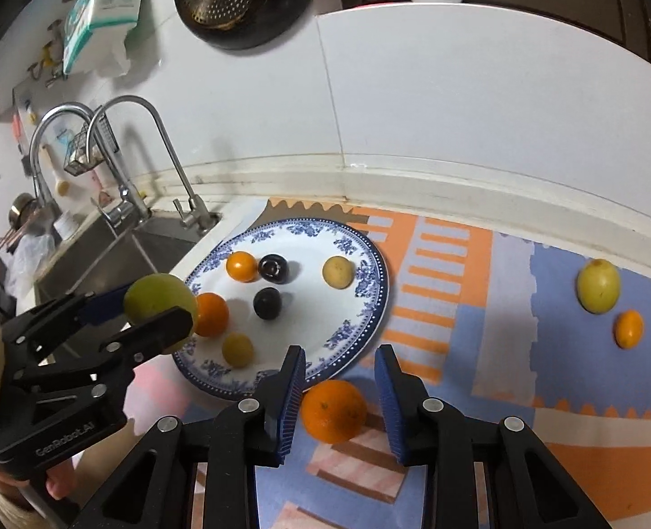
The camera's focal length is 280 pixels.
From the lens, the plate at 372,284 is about 9 inches away.
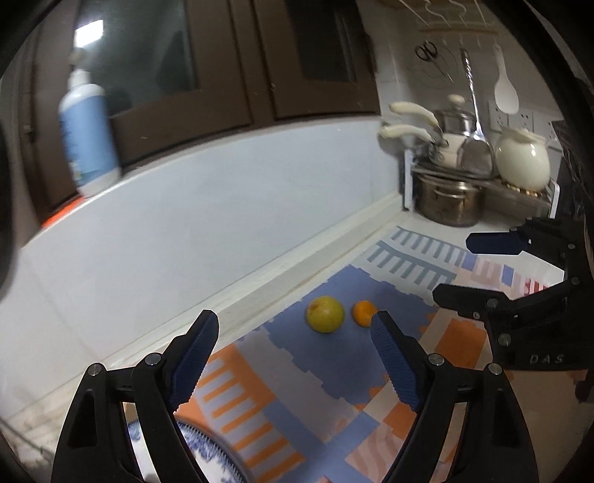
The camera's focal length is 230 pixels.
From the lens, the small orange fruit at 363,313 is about 11 inches away.
